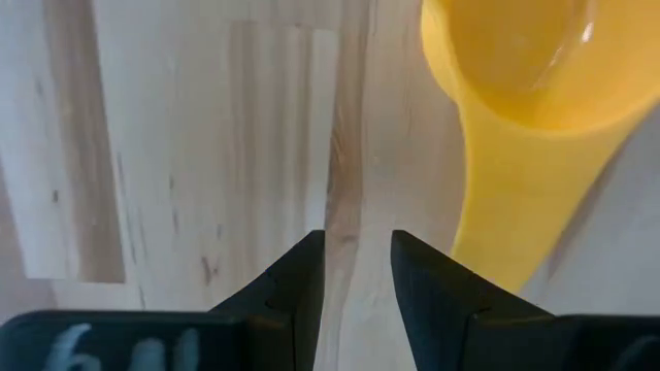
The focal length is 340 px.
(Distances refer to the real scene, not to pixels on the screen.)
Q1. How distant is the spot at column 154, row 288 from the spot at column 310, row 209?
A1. 0.083 m

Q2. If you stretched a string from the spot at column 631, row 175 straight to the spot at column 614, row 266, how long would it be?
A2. 0.044 m

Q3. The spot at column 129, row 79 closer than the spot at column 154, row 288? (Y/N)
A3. Y

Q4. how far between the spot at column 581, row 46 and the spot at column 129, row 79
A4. 0.171 m

